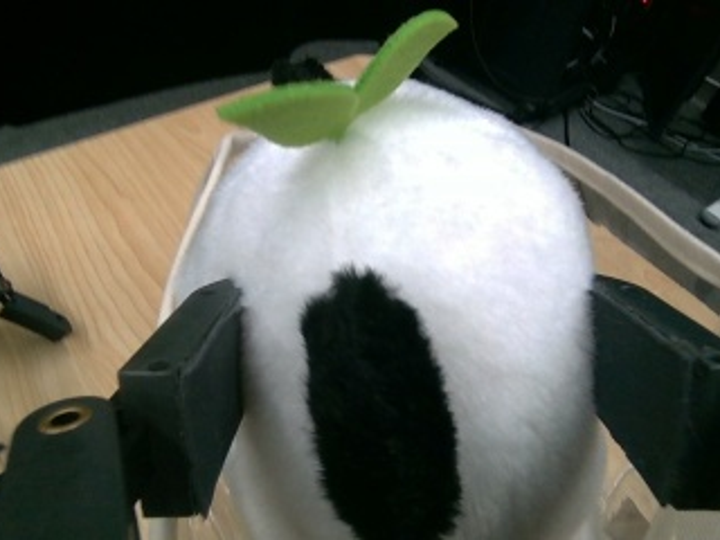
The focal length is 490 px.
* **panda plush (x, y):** column 392, row 293
